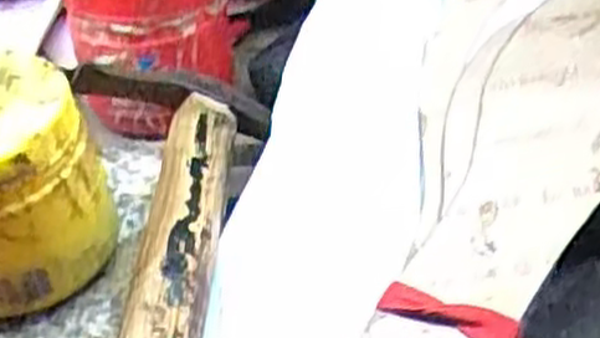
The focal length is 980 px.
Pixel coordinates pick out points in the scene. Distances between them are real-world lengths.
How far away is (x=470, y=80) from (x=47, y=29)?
1.122ft

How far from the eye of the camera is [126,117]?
596 millimetres

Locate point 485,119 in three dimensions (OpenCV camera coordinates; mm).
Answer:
(87, -23, 459)

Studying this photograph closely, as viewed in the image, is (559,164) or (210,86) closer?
(559,164)

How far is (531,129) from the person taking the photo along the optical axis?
453 mm

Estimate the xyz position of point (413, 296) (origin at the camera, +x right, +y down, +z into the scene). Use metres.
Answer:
(0.048, 0.054, 0.412)

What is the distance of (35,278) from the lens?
452 millimetres

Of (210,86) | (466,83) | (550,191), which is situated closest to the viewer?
(550,191)

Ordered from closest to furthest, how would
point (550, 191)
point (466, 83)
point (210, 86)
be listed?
1. point (550, 191)
2. point (466, 83)
3. point (210, 86)

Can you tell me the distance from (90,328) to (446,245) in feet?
0.567

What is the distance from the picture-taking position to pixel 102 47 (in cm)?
58.4

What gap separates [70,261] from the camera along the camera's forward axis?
1.505 ft

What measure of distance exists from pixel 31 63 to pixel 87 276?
0.339 feet

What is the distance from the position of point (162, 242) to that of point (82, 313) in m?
0.065

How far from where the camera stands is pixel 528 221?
1.405ft

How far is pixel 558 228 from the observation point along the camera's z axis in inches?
16.78

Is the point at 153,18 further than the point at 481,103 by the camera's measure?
Yes

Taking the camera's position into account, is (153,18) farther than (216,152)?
Yes

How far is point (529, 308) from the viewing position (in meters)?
0.423

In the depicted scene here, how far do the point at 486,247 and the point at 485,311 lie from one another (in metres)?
0.031

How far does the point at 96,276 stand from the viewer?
1.577 ft

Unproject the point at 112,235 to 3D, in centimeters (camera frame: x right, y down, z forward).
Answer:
(-9.1, 3.2, 48.0)

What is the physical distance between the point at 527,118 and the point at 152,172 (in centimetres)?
21.0
